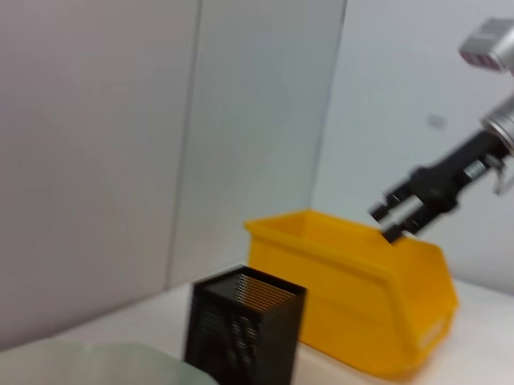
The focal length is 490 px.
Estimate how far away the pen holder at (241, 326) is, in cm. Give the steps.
Actual size ≈ 9.2 cm
Edges: (188, 318), (298, 335)
Size in pixels = sqrt((298 - 188)^2 + (335 - 318)^2) = 111 px
Depth = focal length * actual size / size in pixels = 490 * 9.2 / 111 = 40.6 cm
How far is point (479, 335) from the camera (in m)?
0.633
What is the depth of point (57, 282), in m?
0.502
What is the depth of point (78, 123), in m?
0.479
